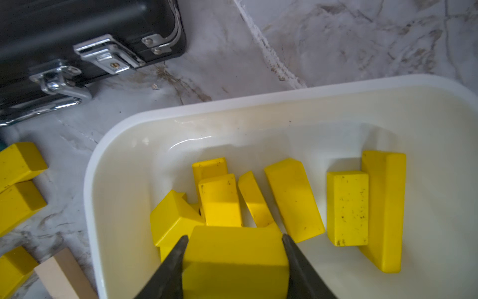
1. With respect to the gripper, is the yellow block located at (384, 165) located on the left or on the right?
For the yellow block located at (384, 165), it's right.
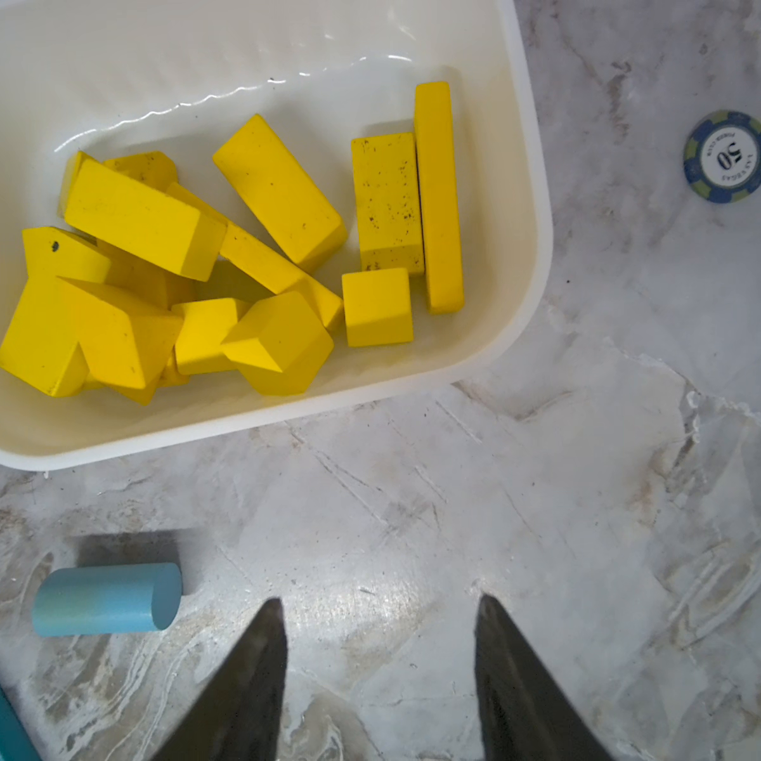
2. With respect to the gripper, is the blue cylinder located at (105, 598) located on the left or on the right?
For the blue cylinder located at (105, 598), it's left.
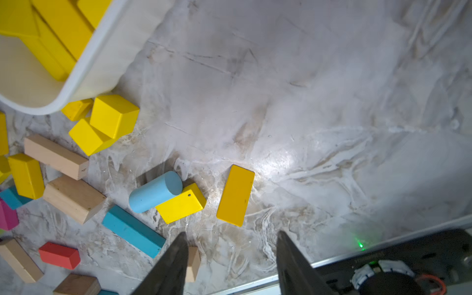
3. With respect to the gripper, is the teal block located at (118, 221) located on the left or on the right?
For the teal block located at (118, 221), it's left.
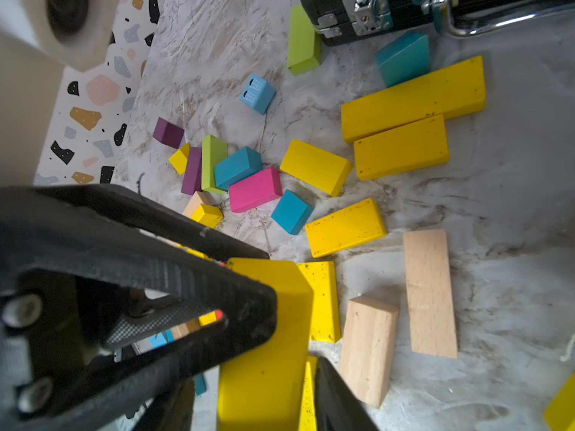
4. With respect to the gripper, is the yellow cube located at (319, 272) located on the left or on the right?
For the yellow cube located at (319, 272), it's right.
